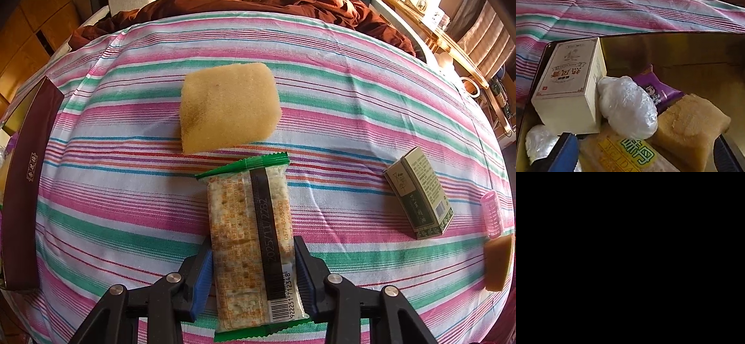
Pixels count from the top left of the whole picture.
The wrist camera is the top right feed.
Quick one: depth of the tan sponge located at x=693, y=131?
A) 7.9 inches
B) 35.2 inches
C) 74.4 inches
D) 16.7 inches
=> A
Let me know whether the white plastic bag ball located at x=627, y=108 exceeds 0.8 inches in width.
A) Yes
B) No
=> A
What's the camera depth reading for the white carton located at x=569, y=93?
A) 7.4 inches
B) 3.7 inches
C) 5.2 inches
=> A
